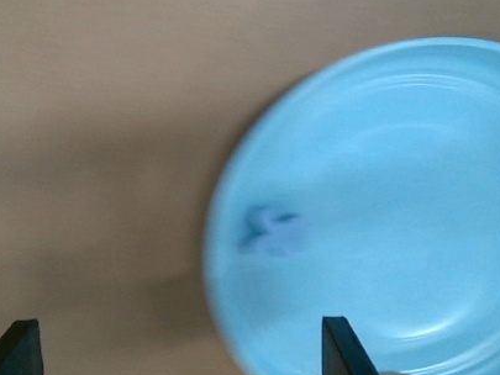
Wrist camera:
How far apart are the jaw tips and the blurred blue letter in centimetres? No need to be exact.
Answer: approx. 8 cm
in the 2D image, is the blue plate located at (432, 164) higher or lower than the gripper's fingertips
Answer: higher
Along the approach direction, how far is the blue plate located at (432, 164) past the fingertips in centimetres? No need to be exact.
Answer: approx. 7 cm
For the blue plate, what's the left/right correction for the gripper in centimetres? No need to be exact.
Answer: 12 cm to the right
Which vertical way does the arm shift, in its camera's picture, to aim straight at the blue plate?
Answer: up
